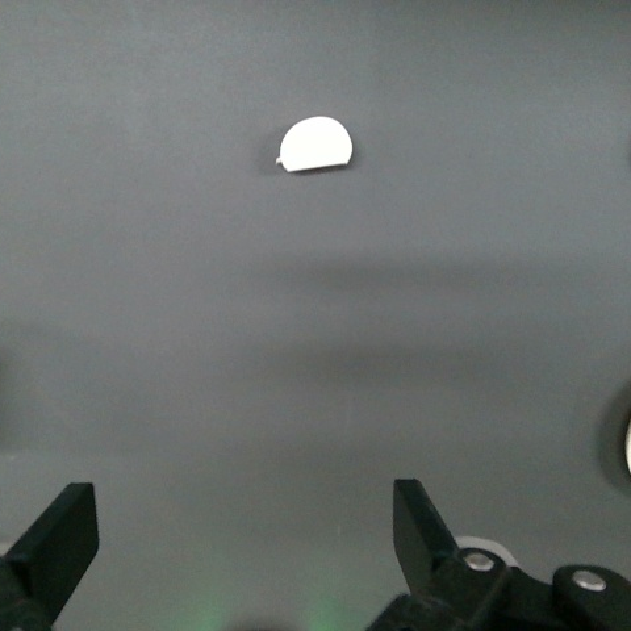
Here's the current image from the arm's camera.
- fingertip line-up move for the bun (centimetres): 4 right, 19 up
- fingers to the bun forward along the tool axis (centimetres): 31
